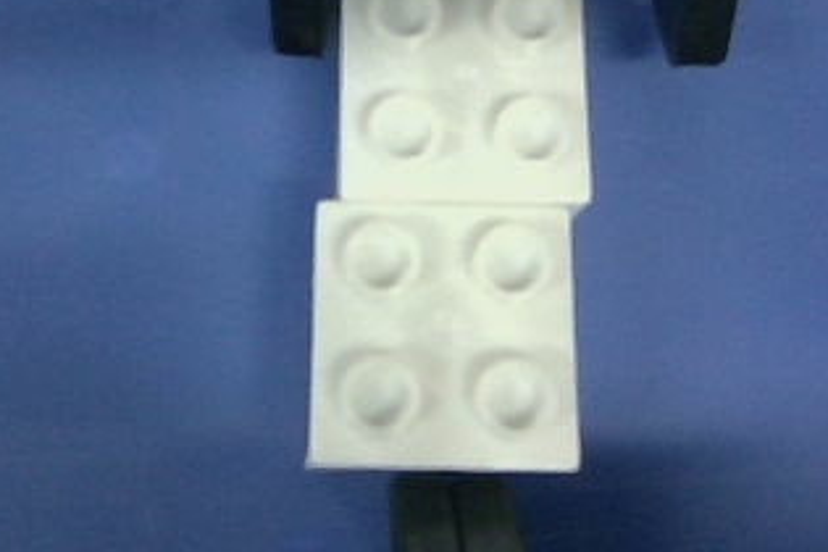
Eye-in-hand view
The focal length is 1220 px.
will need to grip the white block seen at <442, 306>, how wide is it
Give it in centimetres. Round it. 3 cm.
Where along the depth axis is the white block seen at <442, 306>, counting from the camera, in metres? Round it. 0.14 m.
